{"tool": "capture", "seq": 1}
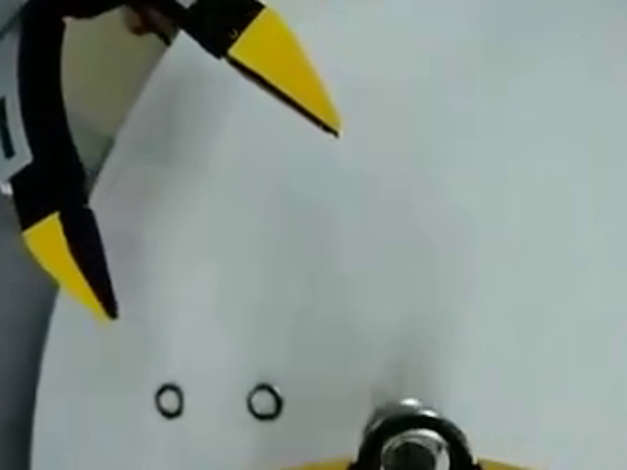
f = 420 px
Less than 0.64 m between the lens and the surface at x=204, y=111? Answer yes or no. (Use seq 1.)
yes

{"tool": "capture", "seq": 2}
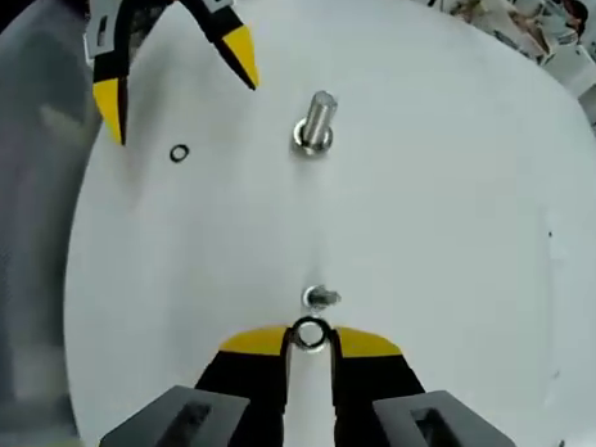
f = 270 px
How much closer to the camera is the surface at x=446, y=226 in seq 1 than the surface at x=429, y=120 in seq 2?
0.071 m

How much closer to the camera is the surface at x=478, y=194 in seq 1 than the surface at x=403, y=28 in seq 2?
0.121 m

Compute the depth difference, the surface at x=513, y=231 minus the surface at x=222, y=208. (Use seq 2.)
approx. 0.040 m

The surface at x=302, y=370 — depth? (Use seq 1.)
approx. 0.196 m

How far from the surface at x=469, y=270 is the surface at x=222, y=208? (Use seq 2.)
approx. 0.244 m

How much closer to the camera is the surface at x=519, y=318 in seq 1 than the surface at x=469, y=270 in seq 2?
0.049 m

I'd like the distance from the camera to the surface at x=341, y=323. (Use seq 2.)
approx. 0.207 m

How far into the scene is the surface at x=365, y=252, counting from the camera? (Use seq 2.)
approx. 0.226 m

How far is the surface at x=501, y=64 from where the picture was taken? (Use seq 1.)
approx. 0.237 m

